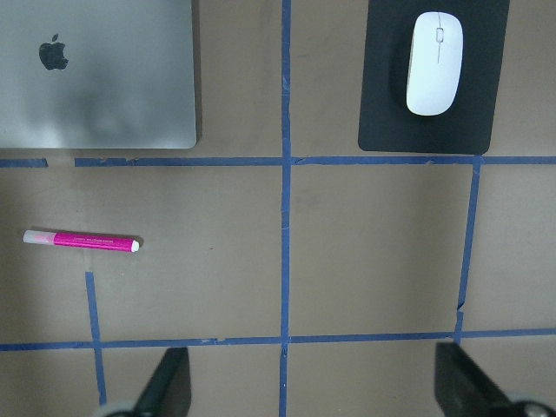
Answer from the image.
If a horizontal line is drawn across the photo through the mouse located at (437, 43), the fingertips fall below it.
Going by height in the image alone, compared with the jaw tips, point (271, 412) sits lower.
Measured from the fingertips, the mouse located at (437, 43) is 16.2 inches away.
